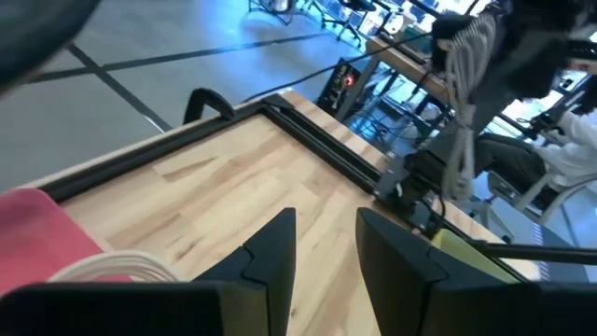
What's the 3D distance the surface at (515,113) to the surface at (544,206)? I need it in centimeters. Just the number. 60.4
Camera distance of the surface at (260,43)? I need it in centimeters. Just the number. 331.5
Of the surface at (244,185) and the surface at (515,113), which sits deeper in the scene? surface at (515,113)
